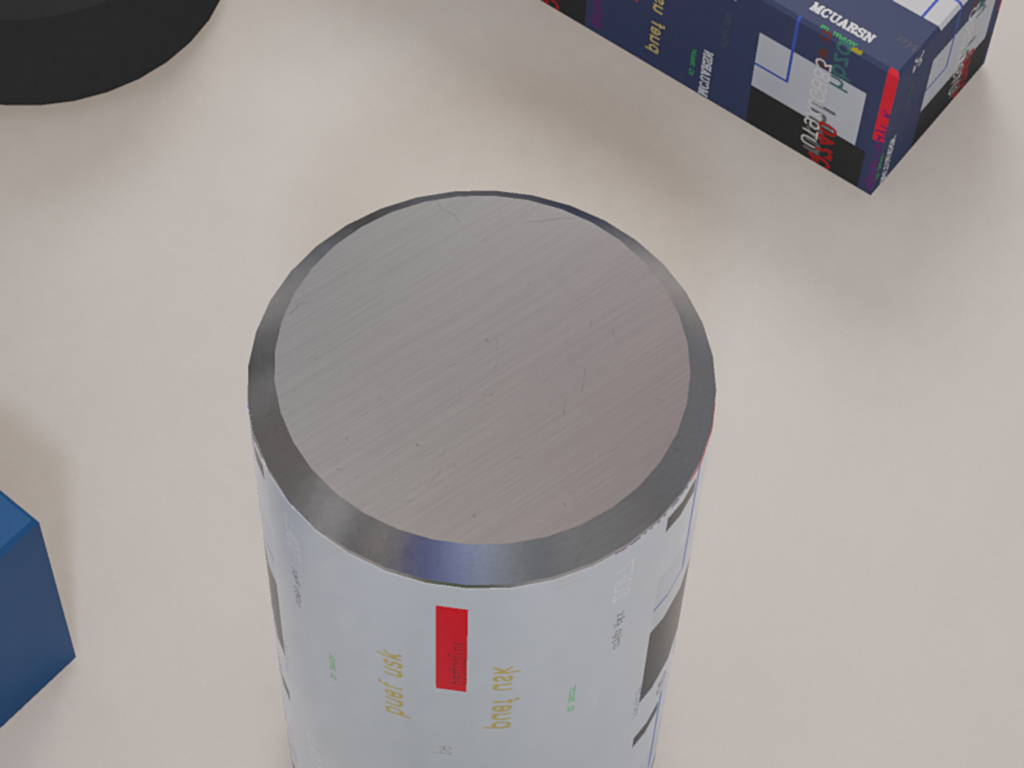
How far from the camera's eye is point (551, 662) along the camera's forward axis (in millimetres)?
358

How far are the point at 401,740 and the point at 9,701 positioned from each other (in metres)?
0.10

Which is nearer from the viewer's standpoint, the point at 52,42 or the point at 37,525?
the point at 37,525

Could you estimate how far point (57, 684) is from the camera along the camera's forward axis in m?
0.46

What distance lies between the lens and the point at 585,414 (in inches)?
13.58

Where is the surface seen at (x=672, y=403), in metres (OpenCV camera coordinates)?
(0.022, 0.003, 0.346)

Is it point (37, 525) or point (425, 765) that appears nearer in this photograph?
point (425, 765)

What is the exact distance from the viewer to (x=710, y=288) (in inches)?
19.91

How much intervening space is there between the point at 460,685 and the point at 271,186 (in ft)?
0.60

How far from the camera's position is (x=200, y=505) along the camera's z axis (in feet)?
1.56

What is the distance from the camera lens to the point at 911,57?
489 millimetres

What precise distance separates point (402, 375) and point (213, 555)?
13.3cm

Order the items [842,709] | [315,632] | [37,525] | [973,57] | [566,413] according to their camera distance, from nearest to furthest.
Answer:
1. [566,413]
2. [315,632]
3. [37,525]
4. [842,709]
5. [973,57]

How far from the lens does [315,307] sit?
0.35 m

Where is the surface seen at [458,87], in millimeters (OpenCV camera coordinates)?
(-11, -63, 532)

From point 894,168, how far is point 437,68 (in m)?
0.10

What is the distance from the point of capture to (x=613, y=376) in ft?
1.14
